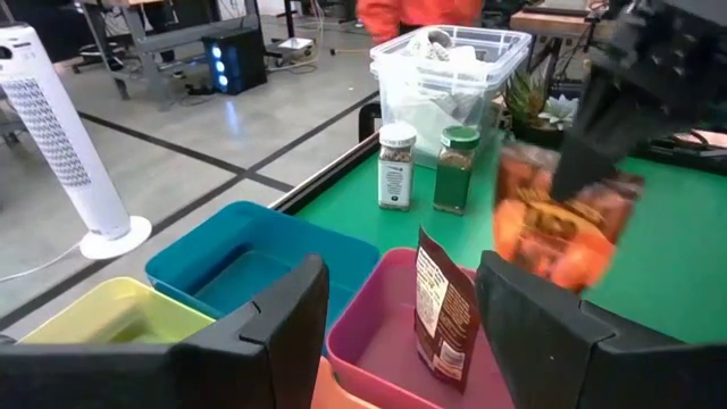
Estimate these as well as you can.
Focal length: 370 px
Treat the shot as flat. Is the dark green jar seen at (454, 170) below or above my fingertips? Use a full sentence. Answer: In the shot, the dark green jar seen at (454, 170) is above the fingertips.
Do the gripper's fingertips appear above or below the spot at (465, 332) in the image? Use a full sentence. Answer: The gripper's fingertips appear above the spot at (465, 332) in the image.
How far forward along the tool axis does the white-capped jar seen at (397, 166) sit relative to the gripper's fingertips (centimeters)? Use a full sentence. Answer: The along-axis distance from the fingertips to the white-capped jar seen at (397, 166) works out to 35.6cm.
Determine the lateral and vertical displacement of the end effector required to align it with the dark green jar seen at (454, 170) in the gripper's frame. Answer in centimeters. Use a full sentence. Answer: To center the dark green jar seen at (454, 170) on the tool axis, the gripper moves 9.6cm right and 5.6cm down.
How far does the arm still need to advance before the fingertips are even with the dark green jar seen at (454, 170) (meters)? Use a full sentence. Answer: Along the gripper's pointing direction, the dark green jar seen at (454, 170) lies ahead of the fingertips by 0.344m.
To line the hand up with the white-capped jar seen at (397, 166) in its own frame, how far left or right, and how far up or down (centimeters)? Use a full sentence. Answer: The sideways and vertical offset from the gripper's axis to the white-capped jar seen at (397, 166) is 2.6cm right and 5.4cm down.
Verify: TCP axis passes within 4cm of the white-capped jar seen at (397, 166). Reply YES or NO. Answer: NO
